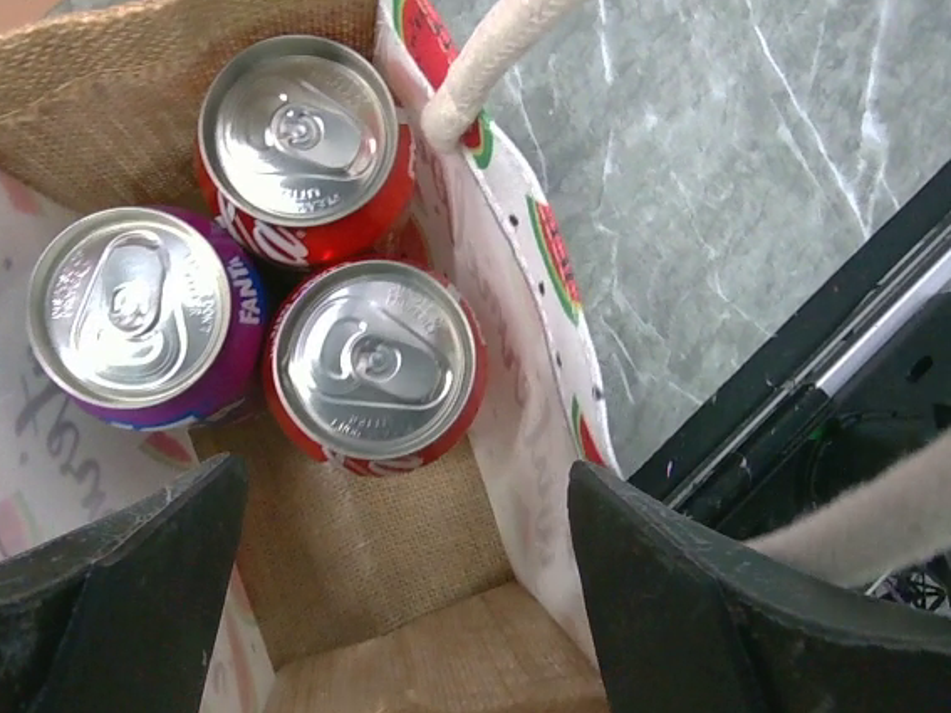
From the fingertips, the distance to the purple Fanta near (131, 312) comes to 8.9 cm.
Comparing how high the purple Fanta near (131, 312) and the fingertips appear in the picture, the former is higher.
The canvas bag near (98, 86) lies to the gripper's left.
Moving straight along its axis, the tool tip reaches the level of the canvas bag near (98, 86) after 8.2 cm.
